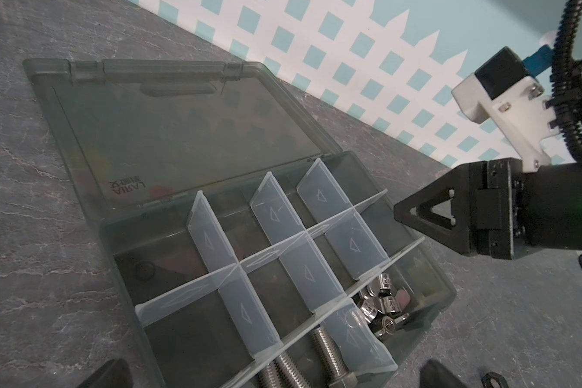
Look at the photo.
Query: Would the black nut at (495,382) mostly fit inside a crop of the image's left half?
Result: no
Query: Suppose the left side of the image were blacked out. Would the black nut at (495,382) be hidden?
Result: no
